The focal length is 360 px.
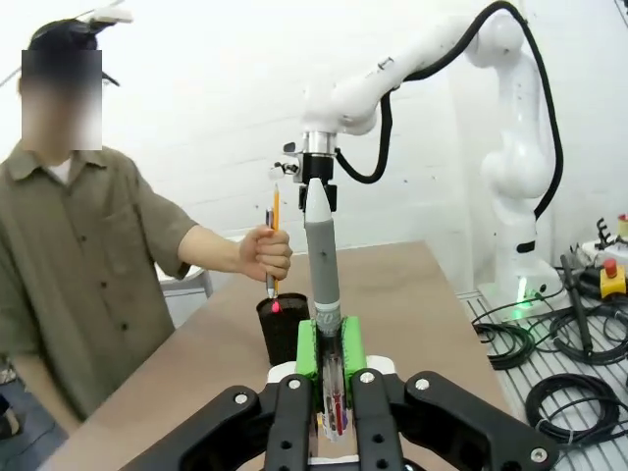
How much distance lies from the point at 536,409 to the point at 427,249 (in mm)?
545

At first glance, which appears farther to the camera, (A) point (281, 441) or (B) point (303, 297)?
(B) point (303, 297)

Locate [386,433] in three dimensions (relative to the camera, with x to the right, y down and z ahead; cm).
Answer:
(1.8, 4.9, 8.0)

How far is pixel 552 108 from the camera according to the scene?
0.649 meters

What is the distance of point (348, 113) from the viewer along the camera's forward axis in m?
0.669

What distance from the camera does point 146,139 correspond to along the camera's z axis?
6.899ft

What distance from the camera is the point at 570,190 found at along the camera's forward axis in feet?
5.545

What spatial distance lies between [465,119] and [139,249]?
5.482 feet

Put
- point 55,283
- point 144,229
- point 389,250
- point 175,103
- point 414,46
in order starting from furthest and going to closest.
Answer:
point 175,103, point 389,250, point 144,229, point 414,46, point 55,283

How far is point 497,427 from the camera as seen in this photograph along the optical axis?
7.4cm

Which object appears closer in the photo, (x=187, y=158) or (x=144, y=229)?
(x=144, y=229)

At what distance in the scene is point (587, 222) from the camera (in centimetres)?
171.5

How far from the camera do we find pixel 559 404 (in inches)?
18.05

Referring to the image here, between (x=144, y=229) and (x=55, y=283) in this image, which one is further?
(x=144, y=229)

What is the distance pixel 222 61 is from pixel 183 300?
65.81 inches

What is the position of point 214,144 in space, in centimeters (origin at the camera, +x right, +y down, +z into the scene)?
(-59.9, -57.7, 203.9)

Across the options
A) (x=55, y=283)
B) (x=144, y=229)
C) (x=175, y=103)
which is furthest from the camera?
(x=175, y=103)

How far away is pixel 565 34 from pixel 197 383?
2382 millimetres

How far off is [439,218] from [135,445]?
1824 millimetres

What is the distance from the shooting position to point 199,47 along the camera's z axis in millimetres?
1830

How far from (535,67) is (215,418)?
896 mm

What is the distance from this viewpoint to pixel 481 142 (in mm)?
1707

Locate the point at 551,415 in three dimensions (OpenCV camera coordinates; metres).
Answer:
(0.393, 0.289, 0.440)
